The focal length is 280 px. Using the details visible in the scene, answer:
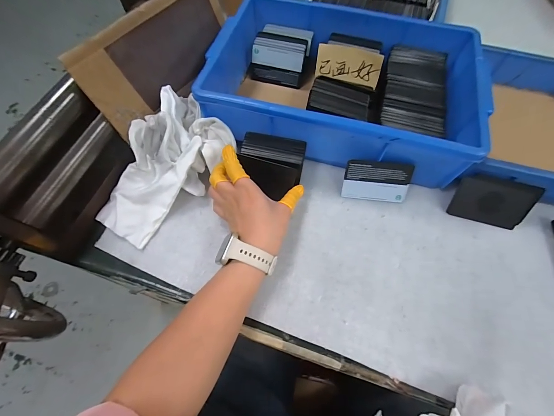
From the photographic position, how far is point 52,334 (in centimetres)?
29.0

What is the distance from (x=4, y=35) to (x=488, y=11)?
2164 millimetres

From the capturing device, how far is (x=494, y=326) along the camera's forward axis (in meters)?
0.321

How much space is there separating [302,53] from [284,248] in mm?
313

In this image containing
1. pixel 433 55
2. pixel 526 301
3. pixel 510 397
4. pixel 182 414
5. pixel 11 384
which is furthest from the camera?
pixel 11 384

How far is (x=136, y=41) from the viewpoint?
1.196 feet

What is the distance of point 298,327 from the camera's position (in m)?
0.317

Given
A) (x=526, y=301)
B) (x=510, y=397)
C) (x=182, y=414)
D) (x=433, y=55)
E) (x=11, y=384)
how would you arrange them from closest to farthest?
(x=182, y=414)
(x=510, y=397)
(x=526, y=301)
(x=433, y=55)
(x=11, y=384)

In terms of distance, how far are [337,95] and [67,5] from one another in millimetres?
2146

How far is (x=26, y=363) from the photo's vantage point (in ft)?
3.021

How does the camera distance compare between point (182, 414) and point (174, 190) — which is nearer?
point (182, 414)

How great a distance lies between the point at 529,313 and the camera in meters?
0.326

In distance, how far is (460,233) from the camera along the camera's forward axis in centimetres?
36.7

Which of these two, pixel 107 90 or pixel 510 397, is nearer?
pixel 510 397

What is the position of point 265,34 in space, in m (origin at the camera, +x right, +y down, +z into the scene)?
(-0.019, -0.288, 0.460)

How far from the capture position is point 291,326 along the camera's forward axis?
31.8cm

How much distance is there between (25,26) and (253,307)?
216.1 centimetres

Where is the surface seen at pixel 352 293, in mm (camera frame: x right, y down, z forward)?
(90, 103, 331)

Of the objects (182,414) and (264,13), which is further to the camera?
(264,13)

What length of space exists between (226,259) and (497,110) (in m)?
0.535

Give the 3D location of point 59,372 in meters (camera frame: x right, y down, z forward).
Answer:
(-0.730, 0.550, 0.926)

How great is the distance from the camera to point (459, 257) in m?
0.351

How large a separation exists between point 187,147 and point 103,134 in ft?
0.377
